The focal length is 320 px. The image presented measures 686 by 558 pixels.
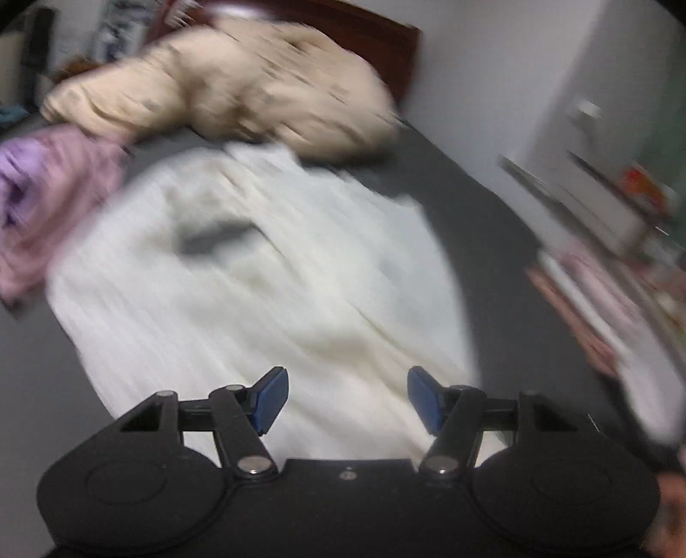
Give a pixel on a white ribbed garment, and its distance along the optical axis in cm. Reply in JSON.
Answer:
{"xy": [266, 274], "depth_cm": 29.0}

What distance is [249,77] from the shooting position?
1.657ft

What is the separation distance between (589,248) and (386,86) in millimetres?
1599

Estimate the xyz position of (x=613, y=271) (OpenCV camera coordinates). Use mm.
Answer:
(660, -60, 594)

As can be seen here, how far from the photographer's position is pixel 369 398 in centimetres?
24.4

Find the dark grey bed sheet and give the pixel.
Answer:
(463,171)

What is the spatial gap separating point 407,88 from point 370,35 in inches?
16.36

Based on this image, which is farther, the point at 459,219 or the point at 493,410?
the point at 459,219

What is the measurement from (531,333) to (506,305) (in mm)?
64

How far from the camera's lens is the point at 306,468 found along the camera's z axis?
0.061 m

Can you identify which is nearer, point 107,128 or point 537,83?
point 107,128

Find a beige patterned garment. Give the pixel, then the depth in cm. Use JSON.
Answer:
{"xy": [240, 89], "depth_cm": 50.8}

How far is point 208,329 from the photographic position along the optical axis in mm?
221

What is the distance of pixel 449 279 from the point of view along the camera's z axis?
0.466 metres

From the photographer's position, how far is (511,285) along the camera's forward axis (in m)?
0.547

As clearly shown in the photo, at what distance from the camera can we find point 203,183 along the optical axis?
361 mm

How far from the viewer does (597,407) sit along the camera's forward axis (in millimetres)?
374

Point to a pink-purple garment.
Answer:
(46,193)

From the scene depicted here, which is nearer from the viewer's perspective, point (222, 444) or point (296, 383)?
point (222, 444)

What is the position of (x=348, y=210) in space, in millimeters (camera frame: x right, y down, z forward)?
(-2, -117, 432)

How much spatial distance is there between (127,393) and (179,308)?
0.264ft
